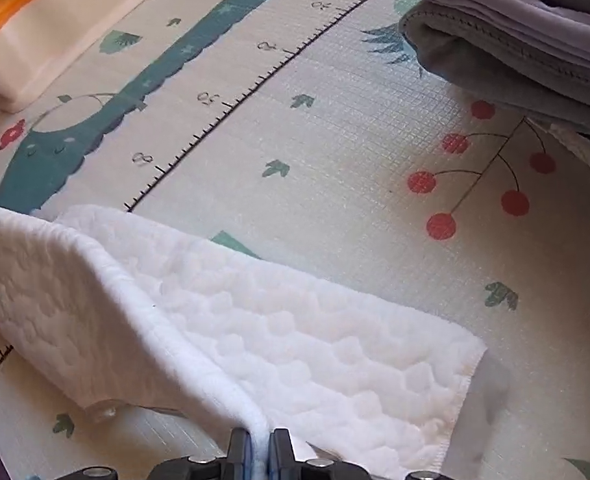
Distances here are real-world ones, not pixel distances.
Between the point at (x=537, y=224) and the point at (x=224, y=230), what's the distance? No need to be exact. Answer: 26 centimetres.
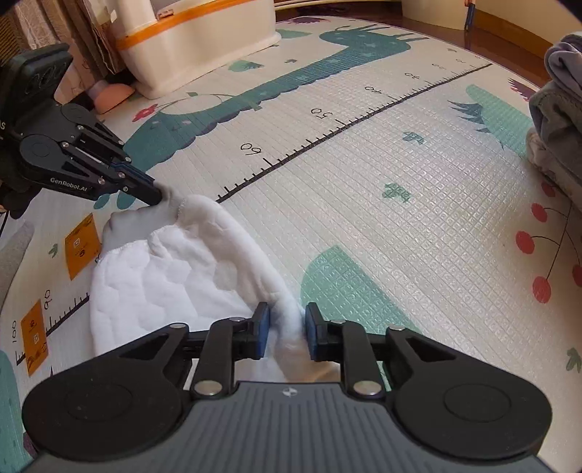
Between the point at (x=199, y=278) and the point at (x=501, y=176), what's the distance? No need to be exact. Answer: 30 centimetres.
